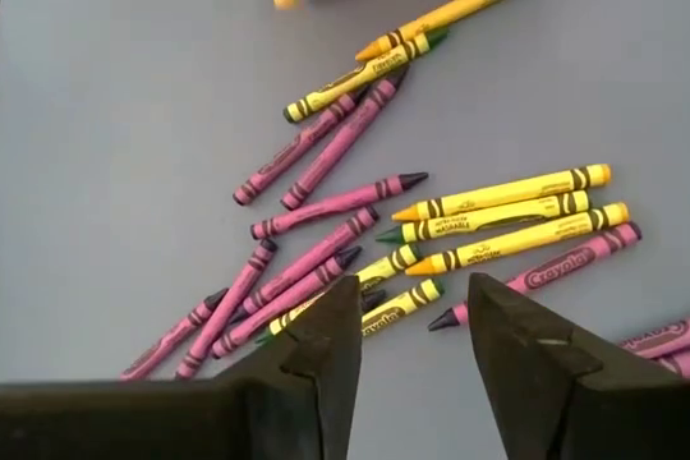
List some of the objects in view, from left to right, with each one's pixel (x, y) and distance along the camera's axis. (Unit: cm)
1. purple crayon: [146, 363], 21.5 cm
2. purple crayon: [266, 249], 20.6 cm
3. purple crayon: [334, 267], 19.4 cm
4. purple crayon: [339, 110], 20.6 cm
5. purple crayon: [366, 217], 19.3 cm
6. purple crayon: [380, 93], 20.1 cm
7. purple crayon: [391, 185], 19.2 cm
8. yellow crayon: [405, 257], 18.5 cm
9. yellow crayon: [406, 303], 18.2 cm
10. yellow crayon: [421, 45], 19.9 cm
11. yellow crayon: [562, 205], 17.0 cm
12. yellow crayon: [590, 175], 16.8 cm
13. purple crayon: [606, 243], 16.3 cm
14. yellow crayon: [615, 214], 16.3 cm

